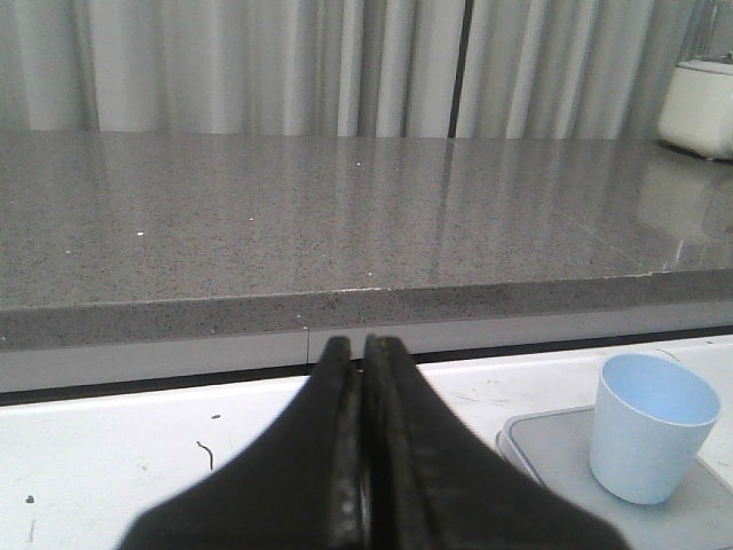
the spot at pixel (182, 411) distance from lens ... 0.51 m
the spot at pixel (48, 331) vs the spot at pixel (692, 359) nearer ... the spot at pixel (48, 331)
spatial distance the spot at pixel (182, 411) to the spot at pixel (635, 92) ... 1.21 m
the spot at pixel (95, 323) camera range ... 0.49 m
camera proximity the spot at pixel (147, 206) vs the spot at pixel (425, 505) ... the spot at pixel (425, 505)
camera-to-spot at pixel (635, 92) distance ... 1.29 m
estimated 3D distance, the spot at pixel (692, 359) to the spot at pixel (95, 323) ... 0.62 m
